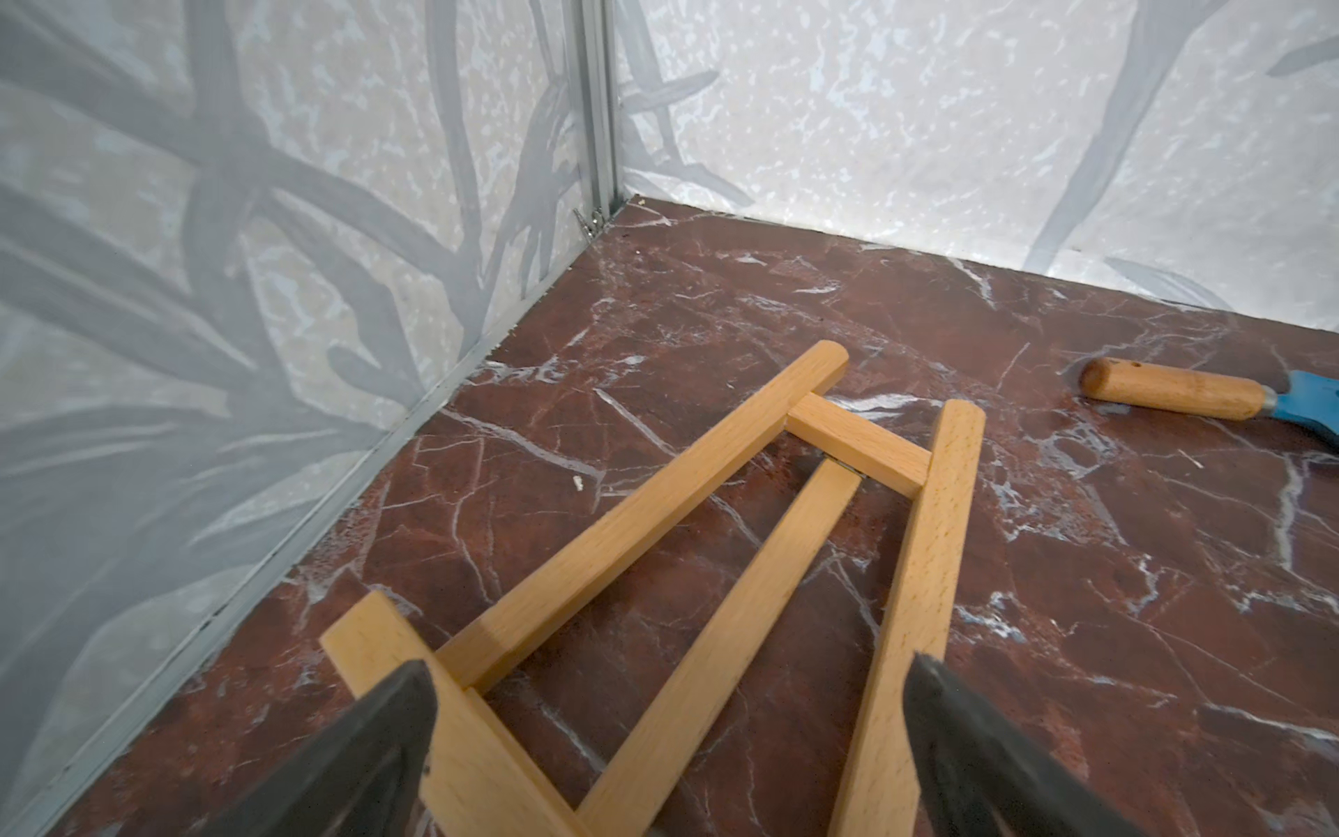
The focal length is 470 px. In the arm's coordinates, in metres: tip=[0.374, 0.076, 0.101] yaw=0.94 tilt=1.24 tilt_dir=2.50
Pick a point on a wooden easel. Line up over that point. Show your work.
Wooden easel: pixel (485, 792)
Where the gripper would land: (665, 762)
Offset right in the image: about -0.047 m
Offset up in the image: about -0.011 m
Image right, in the arm's axes = (cos(yaw), sin(yaw)) = (cos(0.94), sin(0.94)) = (0.590, 0.808)
Image up, in the arm's axes = (-sin(yaw), cos(yaw)) = (-0.808, 0.590)
Move = offset right * image right + offset up * image up = -0.047 * (0.590, 0.808) + (-0.011) * (-0.808, 0.590) = (-0.019, -0.044) m
Goal = tip + move = (0.374, 0.076) + (-0.019, -0.044) = (0.355, 0.032) m
Length of the move = sqrt((-0.019)^2 + (-0.044)^2) = 0.048 m
Lined up before moving (within 0.02 m)? 0.048 >= 0.02, so no
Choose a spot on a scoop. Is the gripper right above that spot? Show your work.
Scoop: pixel (1127, 381)
Where the gripper would land: (665, 762)
Offset right in the image: about 0.259 m
Offset up in the image: about 0.163 m
Image right, in the arm's axes = (cos(yaw), sin(yaw)) = (cos(0.94), sin(0.94)) = (0.590, 0.808)
Image up, in the arm's axes = (-sin(yaw), cos(yaw)) = (-0.808, 0.590)
Move = offset right * image right + offset up * image up = 0.259 * (0.590, 0.808) + 0.163 * (-0.808, 0.590) = (0.021, 0.305) m
Goal = tip + move = (0.374, 0.076) + (0.021, 0.305) = (0.395, 0.381) m
Length of the move = sqrt(0.021^2 + 0.305^2) = 0.306 m
Lined up (within 0.02 m)? 0.306 >= 0.02, so no
